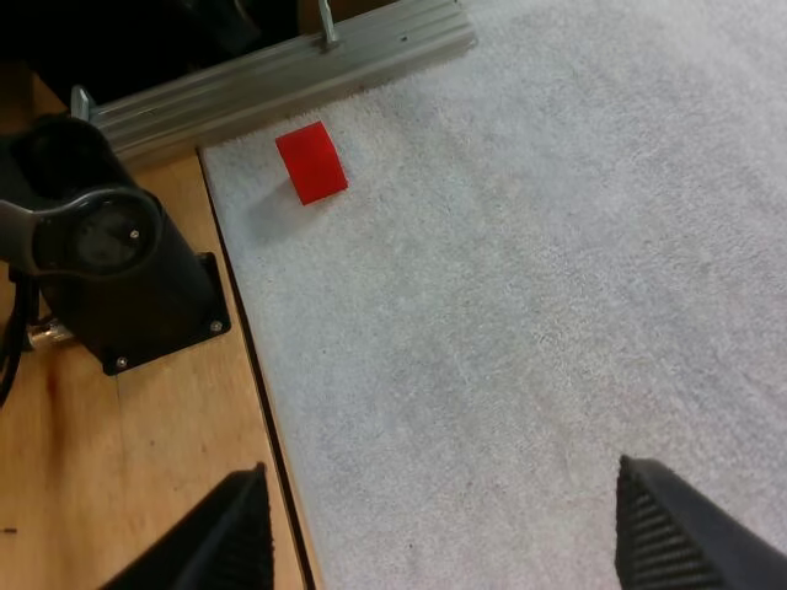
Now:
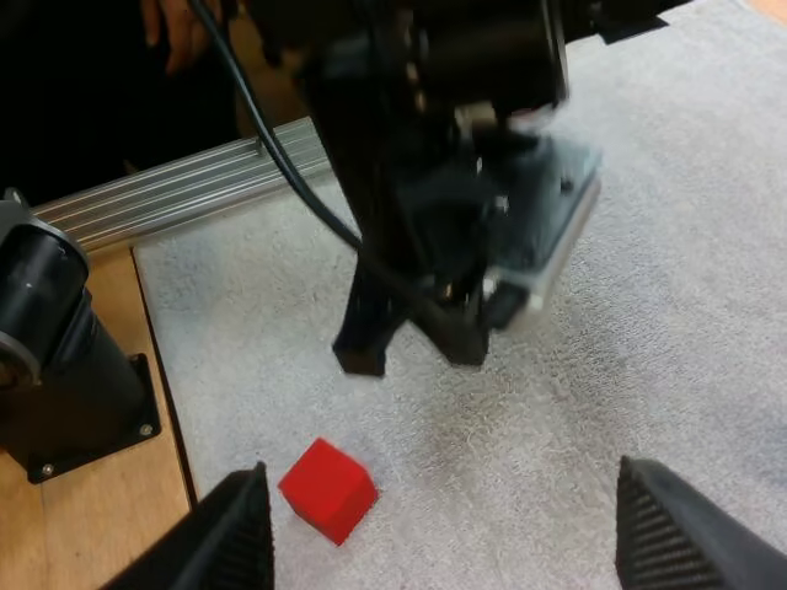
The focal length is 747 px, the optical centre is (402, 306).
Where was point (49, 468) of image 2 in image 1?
[123, 361]
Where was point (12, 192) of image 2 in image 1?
[79, 90]
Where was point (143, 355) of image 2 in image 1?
[211, 254]
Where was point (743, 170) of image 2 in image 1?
out of view
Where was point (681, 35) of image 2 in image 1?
out of view
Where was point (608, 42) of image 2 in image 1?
out of view
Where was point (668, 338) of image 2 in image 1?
[755, 242]
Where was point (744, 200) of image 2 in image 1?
out of view
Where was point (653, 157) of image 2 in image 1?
[745, 51]
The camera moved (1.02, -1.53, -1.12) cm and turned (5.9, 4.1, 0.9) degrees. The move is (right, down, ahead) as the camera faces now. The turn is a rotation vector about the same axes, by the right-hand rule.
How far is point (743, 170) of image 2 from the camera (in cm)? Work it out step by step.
In image 1: out of view, so can't triangulate
Depth by eye ≈ 62.1 cm
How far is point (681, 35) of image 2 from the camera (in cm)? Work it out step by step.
In image 1: out of view, so can't triangulate
Depth by eye ≈ 76.2 cm
